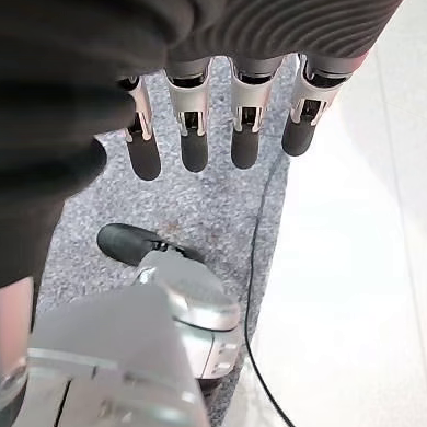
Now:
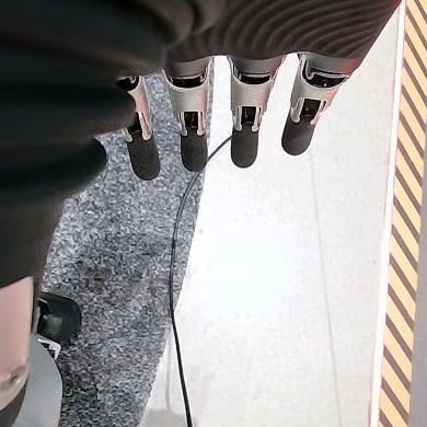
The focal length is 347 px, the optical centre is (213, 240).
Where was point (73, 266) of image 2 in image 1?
[196, 227]
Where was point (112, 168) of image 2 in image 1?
[220, 151]
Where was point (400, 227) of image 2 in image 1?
out of view
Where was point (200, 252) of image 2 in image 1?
[291, 215]
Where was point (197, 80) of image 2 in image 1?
on the gripper
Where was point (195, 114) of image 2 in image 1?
on the gripper
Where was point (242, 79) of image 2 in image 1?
on the gripper
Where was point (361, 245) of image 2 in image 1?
out of view
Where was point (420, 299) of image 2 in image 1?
out of view
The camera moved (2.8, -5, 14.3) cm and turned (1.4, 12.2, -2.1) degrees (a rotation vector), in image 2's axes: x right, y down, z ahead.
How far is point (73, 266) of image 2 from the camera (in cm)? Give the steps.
Match in image 1: (196, 227)
Lens distortion: small
Without the rotation = (196, 227) rotated by (-1.4, -12.2, 2.1) degrees = (120, 233)
Parallax in x = 120 - 73 = 47 px
Pixels from centre = 120 - 213 = -93 px
Depth = (focal length * move right - pixels from centre * move ahead) / parallax = (347 * 2.8 - (-93) * 14.3) / 47 = (971.6 - (-1329.9)) / 47 = 2301.5 / 47 = 49.0 cm
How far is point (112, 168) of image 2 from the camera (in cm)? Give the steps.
Match in image 1: (220, 151)
Lens distortion: small
Without the rotation = (220, 151) rotated by (-1.4, -12.2, 2.1) degrees = (149, 157)
Parallax in x = 149 - 112 = 37 px
Pixels from centre = 149 - 213 = -64 px
Depth = (focal length * move right - pixels from centre * move ahead) / parallax = (347 * 2.8 - (-64) * 14.3) / 37 = (971.6 - (-915.2)) / 37 = 1886.8 / 37 = 51.0 cm
